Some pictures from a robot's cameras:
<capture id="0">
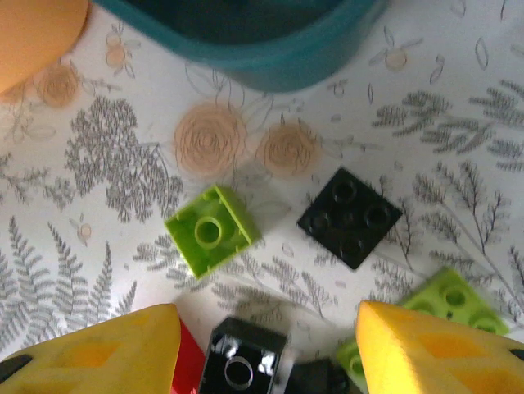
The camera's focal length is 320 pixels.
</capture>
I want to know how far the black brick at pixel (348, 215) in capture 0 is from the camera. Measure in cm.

Roughly 12.8 cm.

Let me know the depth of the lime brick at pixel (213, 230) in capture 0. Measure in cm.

Roughly 14.7 cm.

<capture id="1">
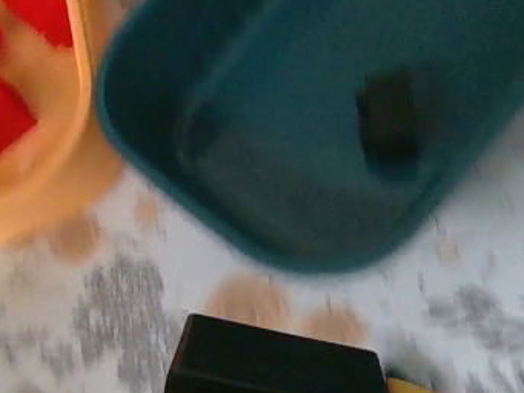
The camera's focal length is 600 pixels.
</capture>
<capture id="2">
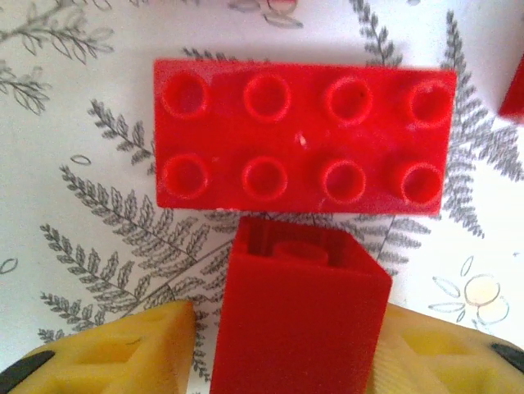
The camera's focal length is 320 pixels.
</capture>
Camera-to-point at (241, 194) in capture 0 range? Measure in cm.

Roughly 16.2 cm.

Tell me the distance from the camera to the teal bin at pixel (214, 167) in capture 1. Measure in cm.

Roughly 30.8 cm.

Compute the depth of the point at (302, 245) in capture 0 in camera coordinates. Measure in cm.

Roughly 15.4 cm.

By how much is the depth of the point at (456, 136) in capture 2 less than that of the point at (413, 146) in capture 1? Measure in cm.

18.2 cm.

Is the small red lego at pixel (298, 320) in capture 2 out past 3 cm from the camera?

Yes.

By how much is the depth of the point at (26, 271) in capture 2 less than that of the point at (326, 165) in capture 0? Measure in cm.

6.0 cm.

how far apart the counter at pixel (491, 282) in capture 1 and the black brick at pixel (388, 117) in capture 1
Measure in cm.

Roughly 8.5 cm.

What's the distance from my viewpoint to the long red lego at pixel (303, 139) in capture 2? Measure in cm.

Roughly 6.7 cm.

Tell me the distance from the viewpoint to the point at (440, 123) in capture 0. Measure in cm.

Roughly 14.1 cm.

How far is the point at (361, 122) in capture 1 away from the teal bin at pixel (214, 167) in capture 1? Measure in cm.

Roughly 8.1 cm.

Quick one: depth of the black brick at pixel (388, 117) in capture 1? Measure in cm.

Roughly 26.2 cm.

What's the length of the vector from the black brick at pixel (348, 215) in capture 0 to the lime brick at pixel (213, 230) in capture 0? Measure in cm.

Roughly 6.1 cm.

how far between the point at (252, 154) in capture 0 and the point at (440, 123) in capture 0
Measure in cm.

Roughly 8.7 cm.

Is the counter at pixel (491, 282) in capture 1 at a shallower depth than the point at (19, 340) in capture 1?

Yes.

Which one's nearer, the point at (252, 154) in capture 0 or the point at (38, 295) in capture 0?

The point at (252, 154) in capture 0.

